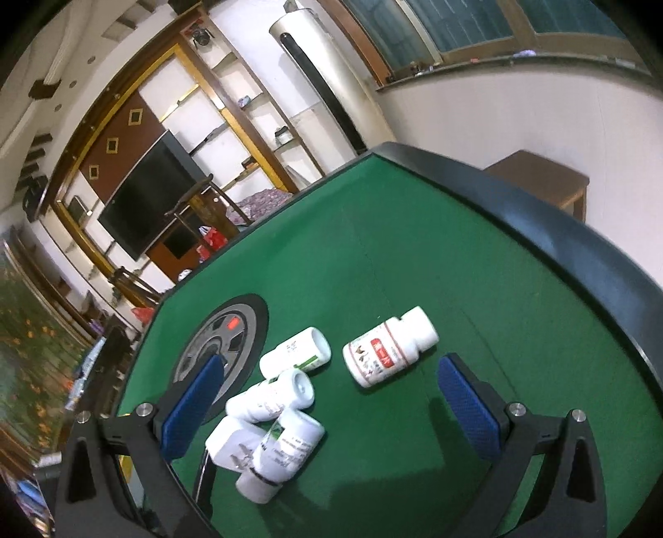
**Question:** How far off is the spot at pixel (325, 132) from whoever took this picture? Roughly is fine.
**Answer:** ~195 centimetres

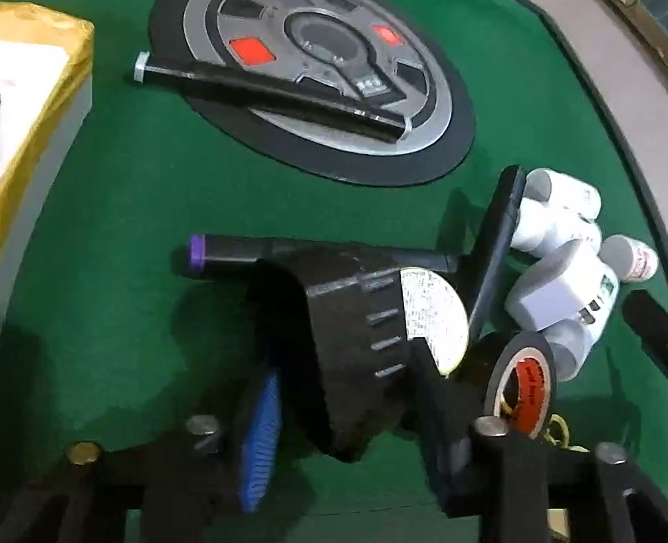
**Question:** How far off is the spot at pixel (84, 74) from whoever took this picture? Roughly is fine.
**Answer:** ~12 centimetres

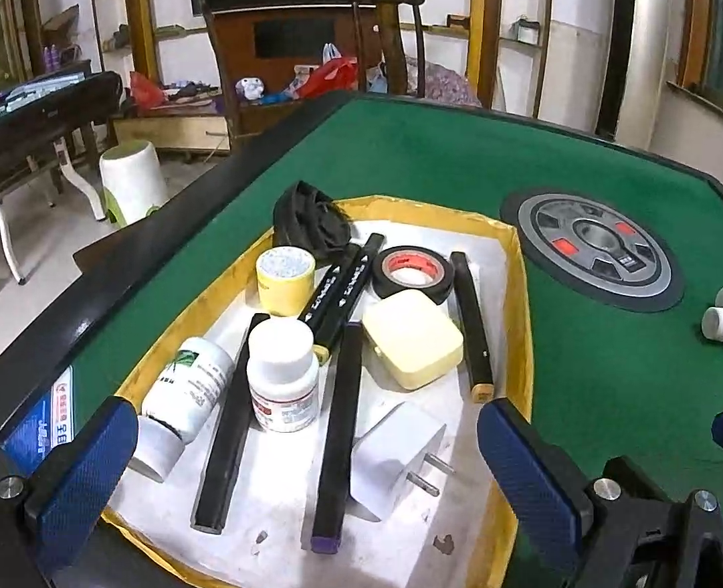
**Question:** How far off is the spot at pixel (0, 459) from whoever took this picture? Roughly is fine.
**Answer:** ~16 centimetres

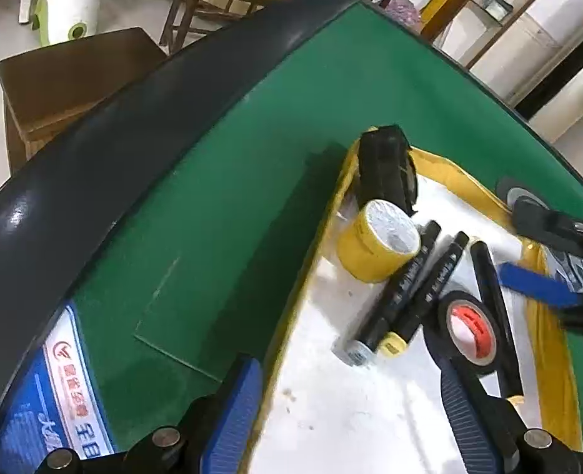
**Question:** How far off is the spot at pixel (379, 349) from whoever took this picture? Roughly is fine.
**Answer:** ~20 centimetres

